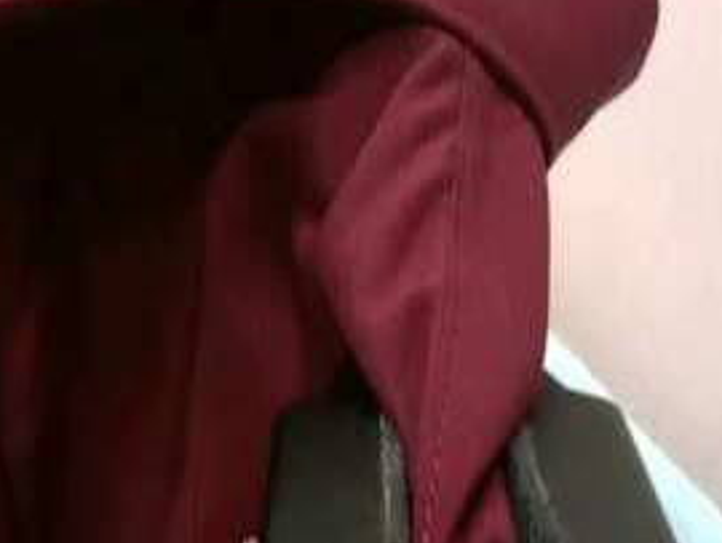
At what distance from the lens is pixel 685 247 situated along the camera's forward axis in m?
0.618

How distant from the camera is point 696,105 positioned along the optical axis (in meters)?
0.606

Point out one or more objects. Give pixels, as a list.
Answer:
- red cloth [300, 100]

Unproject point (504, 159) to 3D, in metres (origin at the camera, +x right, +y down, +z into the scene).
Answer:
(0.019, -0.011, 0.120)

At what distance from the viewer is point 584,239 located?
2.200ft

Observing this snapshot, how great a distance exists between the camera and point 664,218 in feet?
2.057

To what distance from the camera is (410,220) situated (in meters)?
0.115

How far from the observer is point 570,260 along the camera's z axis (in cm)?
67.5

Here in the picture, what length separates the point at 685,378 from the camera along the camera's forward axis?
62.3 centimetres

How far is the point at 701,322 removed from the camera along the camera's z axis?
614mm
